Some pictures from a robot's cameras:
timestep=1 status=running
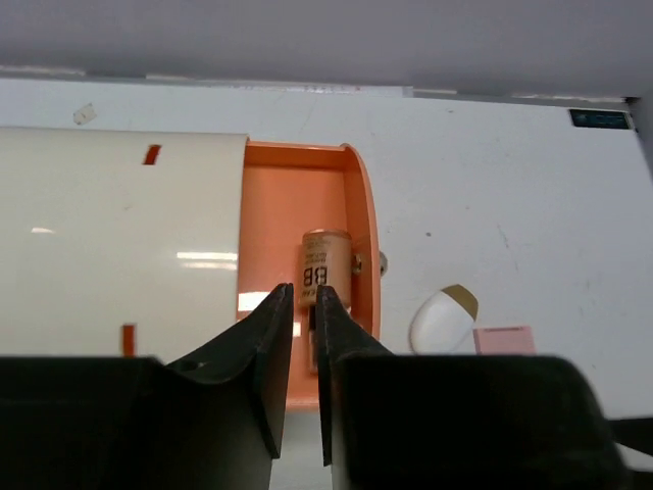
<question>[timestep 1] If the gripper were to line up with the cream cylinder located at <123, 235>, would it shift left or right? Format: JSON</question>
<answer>{"estimate": "left"}</answer>
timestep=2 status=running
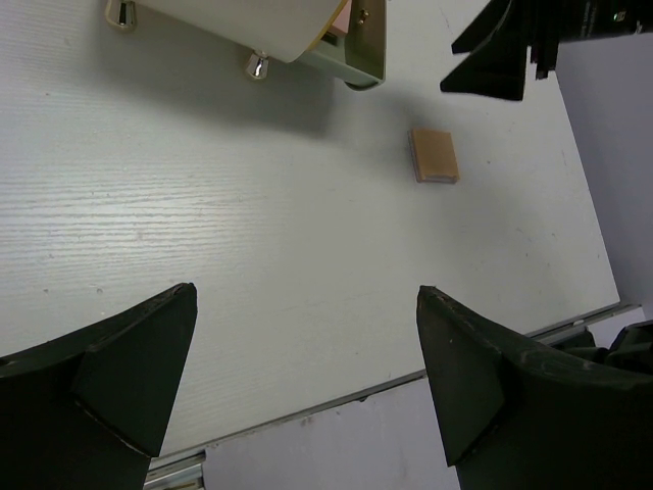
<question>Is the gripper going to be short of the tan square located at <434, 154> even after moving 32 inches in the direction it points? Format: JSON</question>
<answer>{"estimate": false}</answer>
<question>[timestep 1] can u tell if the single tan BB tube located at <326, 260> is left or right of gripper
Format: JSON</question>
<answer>{"estimate": "right"}</answer>
